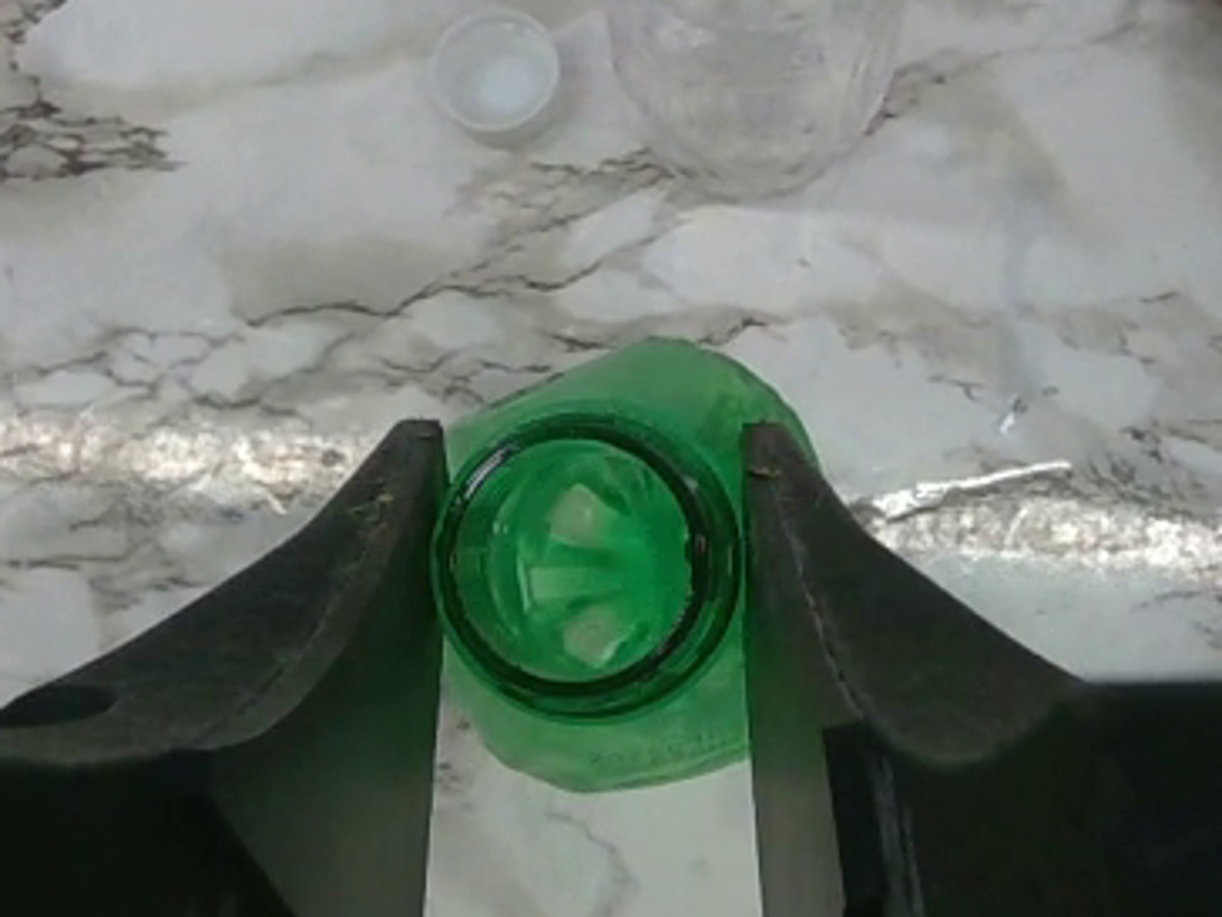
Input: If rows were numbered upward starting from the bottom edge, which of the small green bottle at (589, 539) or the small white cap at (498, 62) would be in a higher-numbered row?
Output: The small white cap
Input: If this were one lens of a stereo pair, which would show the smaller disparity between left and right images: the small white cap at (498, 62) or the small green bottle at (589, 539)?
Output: The small white cap
